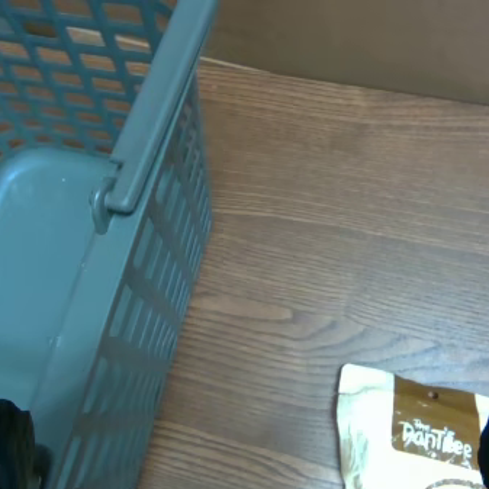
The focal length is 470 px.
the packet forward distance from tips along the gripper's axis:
205 millimeters
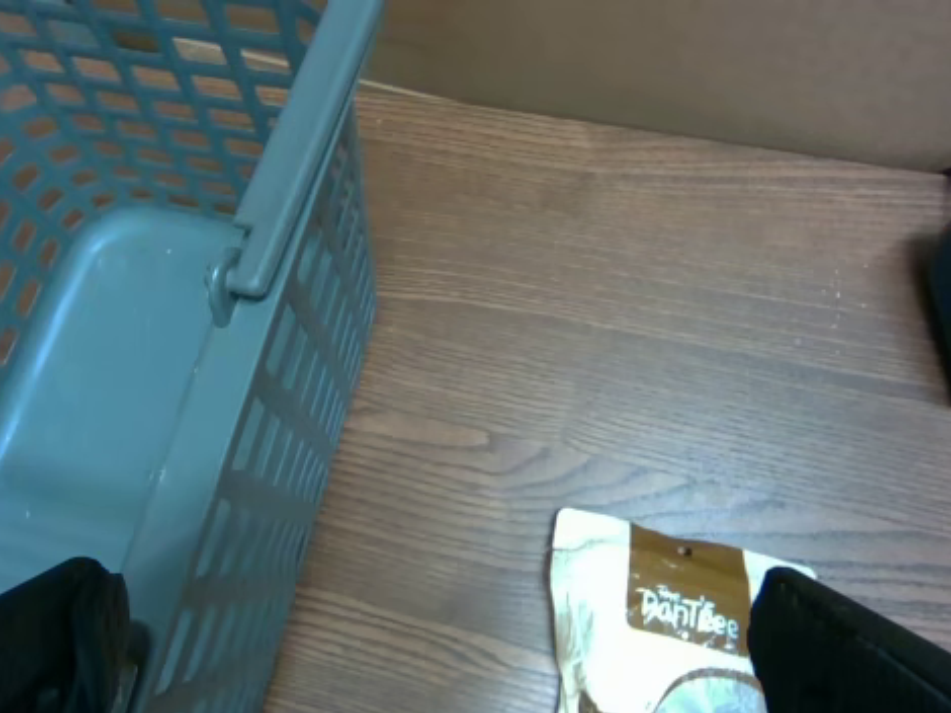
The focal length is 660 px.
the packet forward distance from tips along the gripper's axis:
205 millimeters
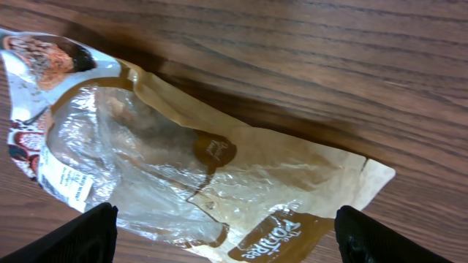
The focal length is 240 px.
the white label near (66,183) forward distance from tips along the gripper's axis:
41 millimeters
